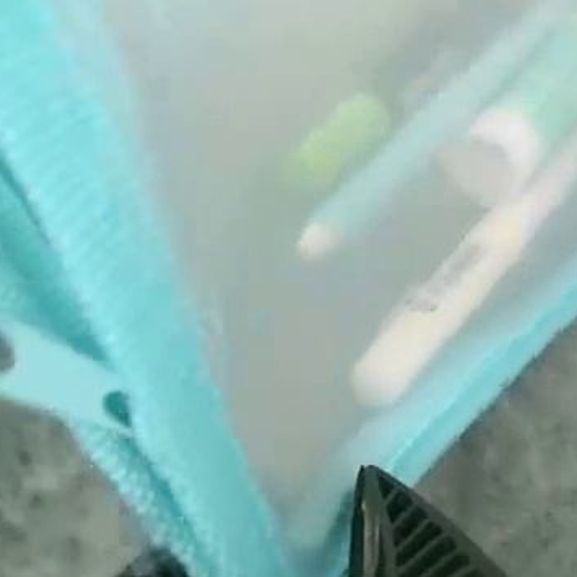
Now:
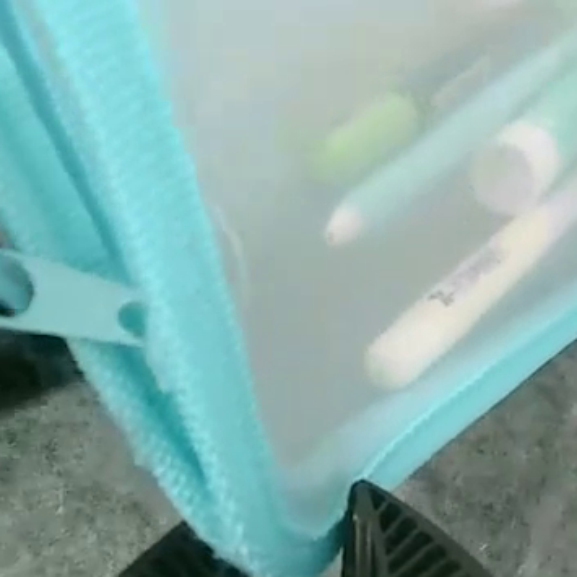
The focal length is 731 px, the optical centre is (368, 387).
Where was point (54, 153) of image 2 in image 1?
moved
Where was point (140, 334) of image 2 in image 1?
moved
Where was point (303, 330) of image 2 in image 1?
hidden
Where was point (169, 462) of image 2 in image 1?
moved
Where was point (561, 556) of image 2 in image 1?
out of view
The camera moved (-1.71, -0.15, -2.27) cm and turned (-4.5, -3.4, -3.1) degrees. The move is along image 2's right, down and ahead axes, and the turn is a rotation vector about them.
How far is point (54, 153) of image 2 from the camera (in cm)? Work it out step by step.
Match in image 1: it moved, so can't triangulate
Depth by eye ≈ 7.9 cm
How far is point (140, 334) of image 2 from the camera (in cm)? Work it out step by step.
Match in image 1: it moved, so can't triangulate
Depth by eye ≈ 8.6 cm
